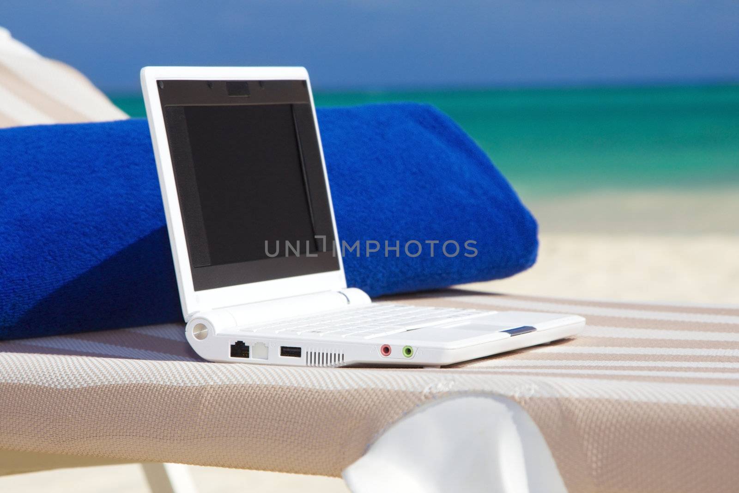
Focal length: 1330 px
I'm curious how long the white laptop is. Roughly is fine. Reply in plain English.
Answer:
Roughly 244 millimeters.
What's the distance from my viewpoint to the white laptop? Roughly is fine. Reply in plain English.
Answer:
840 millimeters, roughly.
